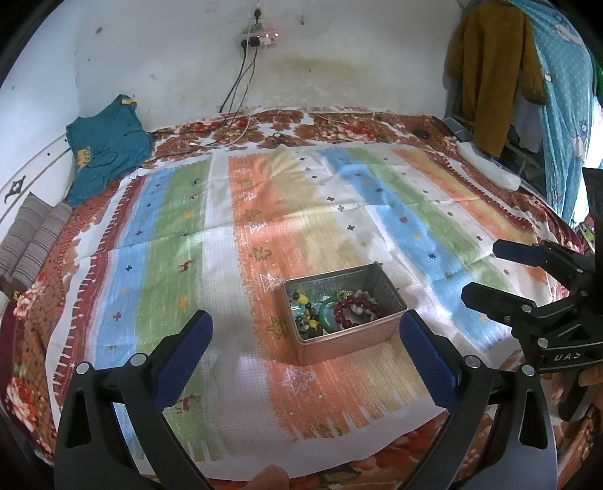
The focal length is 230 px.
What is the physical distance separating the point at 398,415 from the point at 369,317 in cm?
15.1

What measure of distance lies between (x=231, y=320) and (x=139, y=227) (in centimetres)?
35.1

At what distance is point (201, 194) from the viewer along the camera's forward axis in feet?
1.76

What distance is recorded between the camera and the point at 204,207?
498 millimetres

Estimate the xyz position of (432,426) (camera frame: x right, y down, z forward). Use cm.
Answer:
(14.9, 20.8, 18.1)

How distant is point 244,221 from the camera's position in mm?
473

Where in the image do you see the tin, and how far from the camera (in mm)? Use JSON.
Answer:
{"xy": [345, 309], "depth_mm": 324}

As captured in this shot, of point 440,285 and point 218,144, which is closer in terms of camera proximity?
point 440,285

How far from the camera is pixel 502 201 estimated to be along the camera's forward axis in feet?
2.18

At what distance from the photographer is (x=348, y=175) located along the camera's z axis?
0.65m

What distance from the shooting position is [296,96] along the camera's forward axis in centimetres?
95.8

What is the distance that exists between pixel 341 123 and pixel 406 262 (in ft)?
2.68

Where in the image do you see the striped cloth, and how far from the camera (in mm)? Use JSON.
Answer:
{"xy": [170, 234], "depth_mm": 426}

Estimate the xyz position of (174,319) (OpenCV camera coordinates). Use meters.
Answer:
(-0.194, 0.104, 0.291)

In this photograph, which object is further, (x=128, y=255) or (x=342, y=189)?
(x=342, y=189)

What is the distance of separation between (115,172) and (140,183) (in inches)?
7.25

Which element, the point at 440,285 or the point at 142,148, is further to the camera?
the point at 142,148

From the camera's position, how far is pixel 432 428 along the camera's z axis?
0.18m

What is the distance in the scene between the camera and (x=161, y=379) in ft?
0.20
